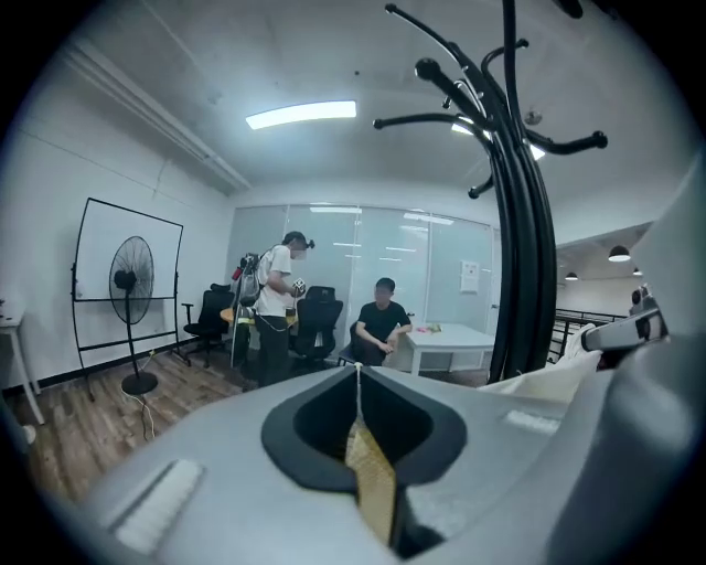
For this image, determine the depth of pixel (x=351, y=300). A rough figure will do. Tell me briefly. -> Estimated at 2.3 m.
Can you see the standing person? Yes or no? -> yes
